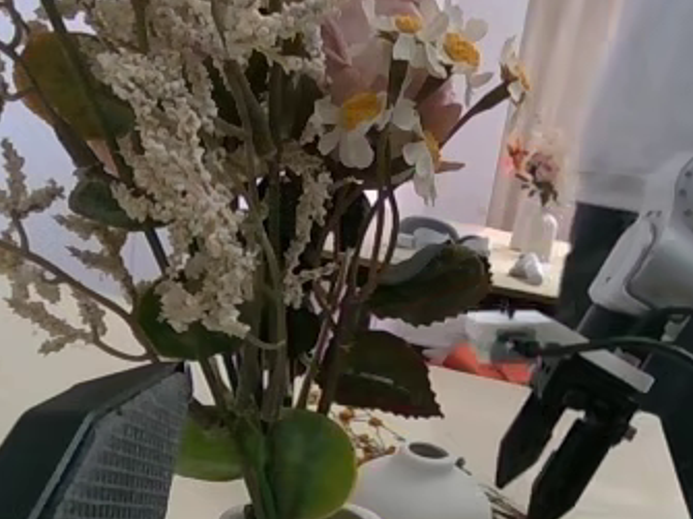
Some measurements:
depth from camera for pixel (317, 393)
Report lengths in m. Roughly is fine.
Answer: 0.18 metres
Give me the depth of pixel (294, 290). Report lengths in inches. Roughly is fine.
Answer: 7 inches
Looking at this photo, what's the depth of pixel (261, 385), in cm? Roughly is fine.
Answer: 17 centimetres
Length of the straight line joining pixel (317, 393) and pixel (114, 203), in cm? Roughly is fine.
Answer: 6 centimetres
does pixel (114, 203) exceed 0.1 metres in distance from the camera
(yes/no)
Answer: Yes
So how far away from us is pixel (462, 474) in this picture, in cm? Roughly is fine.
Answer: 36 centimetres
